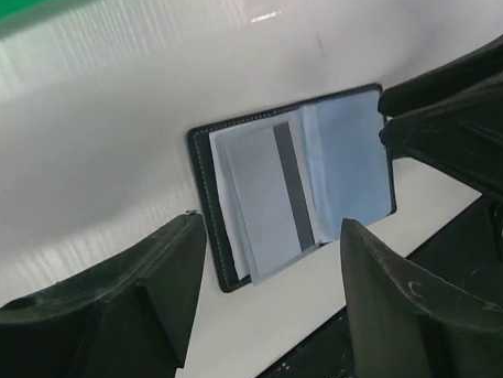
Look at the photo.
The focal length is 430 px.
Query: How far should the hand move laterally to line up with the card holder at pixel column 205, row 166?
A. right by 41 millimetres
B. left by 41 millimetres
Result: B
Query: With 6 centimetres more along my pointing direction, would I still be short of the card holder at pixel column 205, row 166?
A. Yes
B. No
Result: A
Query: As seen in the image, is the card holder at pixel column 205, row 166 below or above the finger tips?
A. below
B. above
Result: B
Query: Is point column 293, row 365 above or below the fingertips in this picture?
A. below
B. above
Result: A
